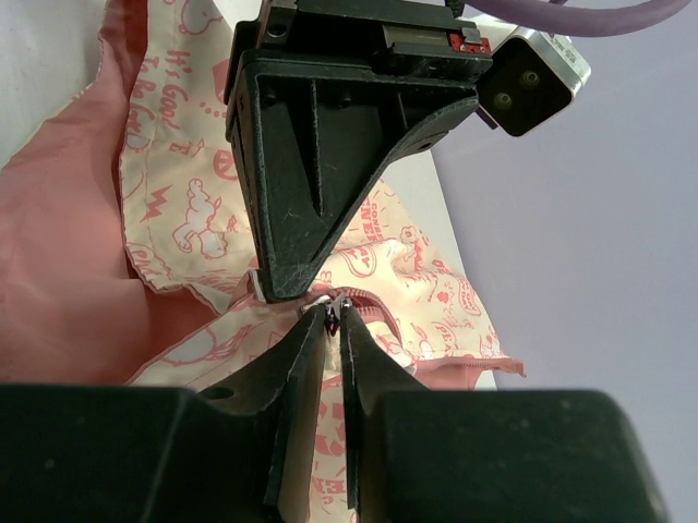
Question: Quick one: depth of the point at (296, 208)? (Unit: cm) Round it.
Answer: ~16 centimeters

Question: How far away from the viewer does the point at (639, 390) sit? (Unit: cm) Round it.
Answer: ~61 centimeters

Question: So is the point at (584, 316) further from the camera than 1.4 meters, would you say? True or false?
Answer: False

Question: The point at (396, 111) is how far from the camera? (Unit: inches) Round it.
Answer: ~7 inches

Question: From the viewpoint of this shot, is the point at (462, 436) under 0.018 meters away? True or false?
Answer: False

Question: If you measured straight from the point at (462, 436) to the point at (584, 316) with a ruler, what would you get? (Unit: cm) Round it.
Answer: ~71 centimeters

